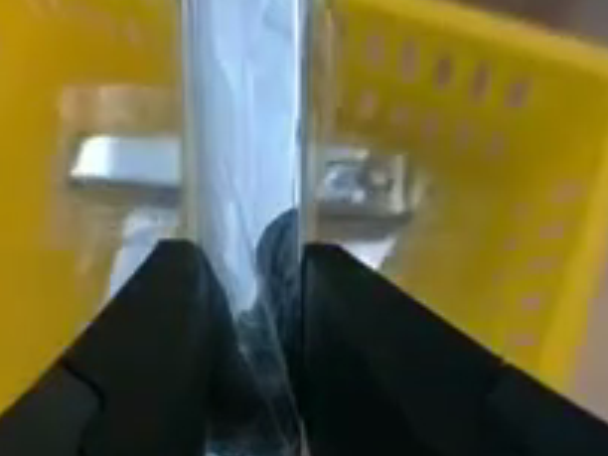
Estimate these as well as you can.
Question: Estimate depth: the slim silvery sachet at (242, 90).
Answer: 96 millimetres

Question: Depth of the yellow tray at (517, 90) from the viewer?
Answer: 188 millimetres

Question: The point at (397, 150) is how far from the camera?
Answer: 220 millimetres

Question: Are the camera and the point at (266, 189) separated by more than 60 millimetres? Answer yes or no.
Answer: Yes

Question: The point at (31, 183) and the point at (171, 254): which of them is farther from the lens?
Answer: The point at (31, 183)

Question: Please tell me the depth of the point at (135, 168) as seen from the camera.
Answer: 213 millimetres

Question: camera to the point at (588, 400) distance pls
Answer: 216 millimetres

